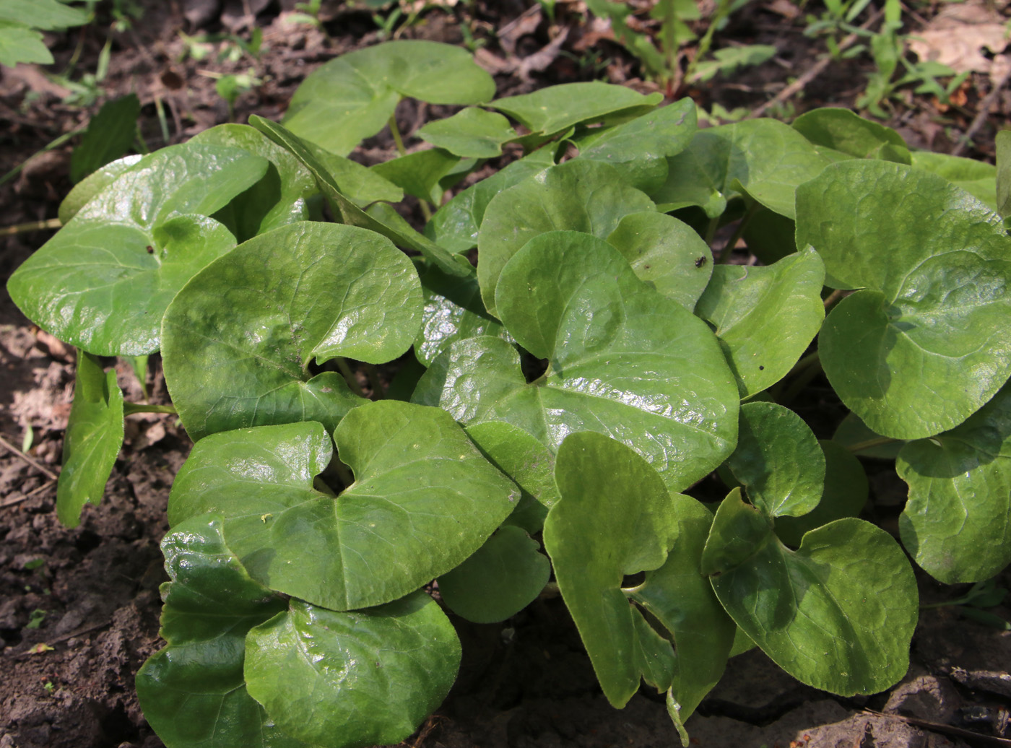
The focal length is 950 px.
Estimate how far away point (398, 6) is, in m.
0.64
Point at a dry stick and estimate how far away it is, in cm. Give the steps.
Pixel: (814, 68)
Endpoints: (748, 118), (884, 11)
Span in pixels = √((884 - 748)² + (118 - 11)²) = 173 px
True span ≈ 11.0 cm
Depth = focal length · true span / span in pixels = 950 · 11.0 / 173 = 60.4 cm
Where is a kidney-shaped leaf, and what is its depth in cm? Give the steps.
Pixel: (357, 525)
Endpoints: (169, 503), (518, 497)
Span in pixels = √((518 - 169)² + (503 - 497)²) = 349 px
True span ≈ 11.5 cm
Depth = focal length · true span / span in pixels = 950 · 11.5 / 349 = 31.3 cm
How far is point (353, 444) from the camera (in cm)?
32.4
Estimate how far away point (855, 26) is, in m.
0.63
